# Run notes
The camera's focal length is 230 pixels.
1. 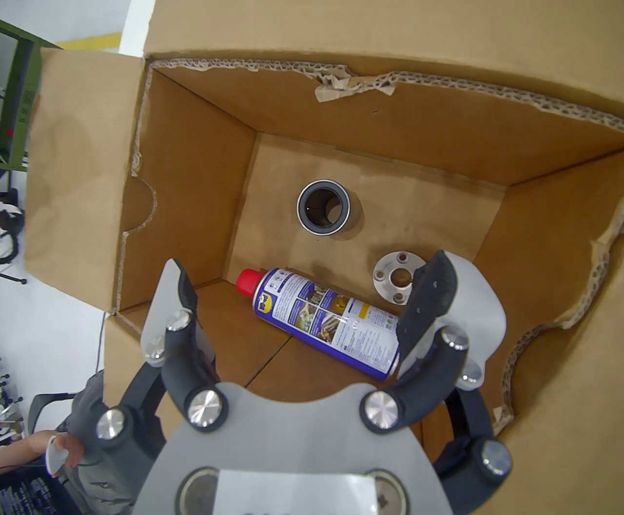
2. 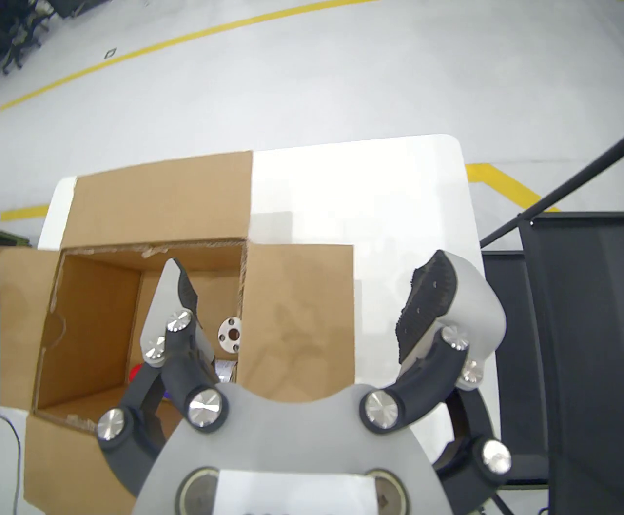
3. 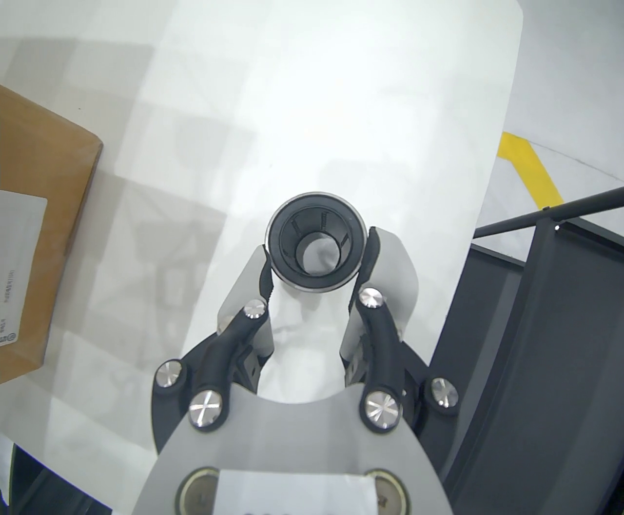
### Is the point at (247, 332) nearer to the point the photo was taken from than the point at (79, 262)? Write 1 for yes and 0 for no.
1

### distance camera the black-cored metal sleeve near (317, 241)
18.4 centimetres

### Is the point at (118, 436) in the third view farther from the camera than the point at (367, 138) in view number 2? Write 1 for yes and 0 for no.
0

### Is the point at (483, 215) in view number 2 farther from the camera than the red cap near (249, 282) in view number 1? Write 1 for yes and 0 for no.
1

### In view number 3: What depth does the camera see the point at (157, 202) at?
19.8 centimetres

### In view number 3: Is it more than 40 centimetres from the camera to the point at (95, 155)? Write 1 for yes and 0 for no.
0

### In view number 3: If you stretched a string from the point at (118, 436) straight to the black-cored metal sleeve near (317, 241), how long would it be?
25.8 centimetres

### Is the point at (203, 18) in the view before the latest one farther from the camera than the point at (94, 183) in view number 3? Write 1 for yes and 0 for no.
1

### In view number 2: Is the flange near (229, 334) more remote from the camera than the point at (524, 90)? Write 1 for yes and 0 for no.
0

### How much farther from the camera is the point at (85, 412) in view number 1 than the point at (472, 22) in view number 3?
35.2 centimetres

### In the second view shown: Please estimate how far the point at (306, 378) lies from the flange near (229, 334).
20.3 centimetres

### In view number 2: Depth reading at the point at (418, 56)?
131.3 centimetres

